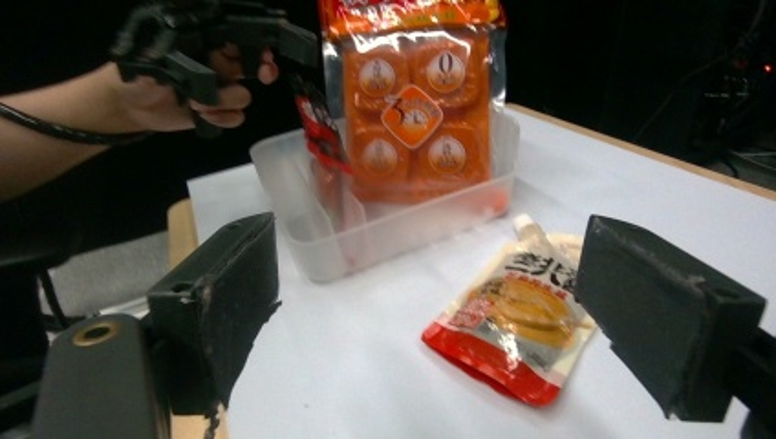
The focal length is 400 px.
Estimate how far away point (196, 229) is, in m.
0.46
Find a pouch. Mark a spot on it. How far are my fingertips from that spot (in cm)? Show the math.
Where the fingertips would meet: at (418, 242), depth ≈ 11.2 cm
Pouch: at (522, 321), depth ≈ 26.6 cm
Ahead = object depth - fingertip depth = 26.6 - 11.2 = 15.4 cm
Right of the fingertips ≈ 8.2 cm
Down from the fingertips ≈ 6.2 cm
Straight-line distance = √(ahead² + right² + down²) = √(15.4² + 8.2² + 6.2²) = 18.5 cm
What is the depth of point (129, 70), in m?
0.26
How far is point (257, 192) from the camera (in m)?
0.51
